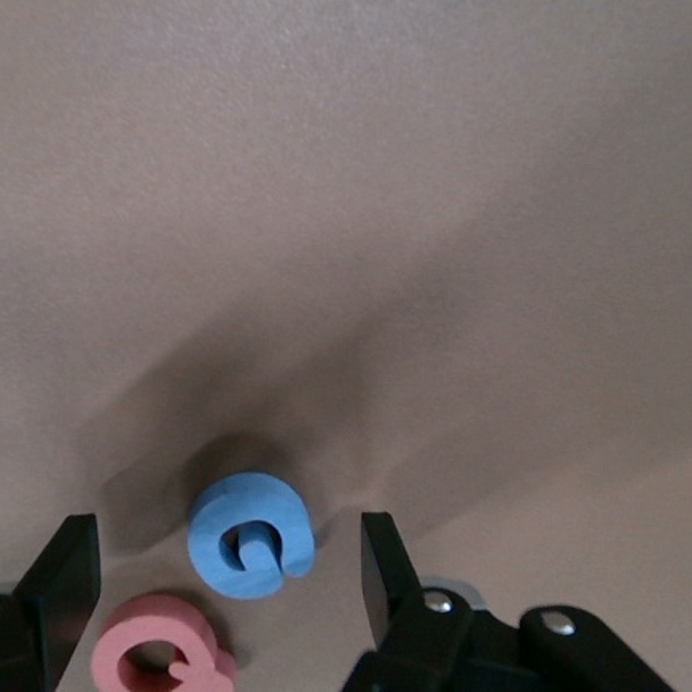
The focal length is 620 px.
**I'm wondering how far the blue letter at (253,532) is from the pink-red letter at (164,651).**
50 millimetres.

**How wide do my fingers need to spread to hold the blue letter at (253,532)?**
31 millimetres.

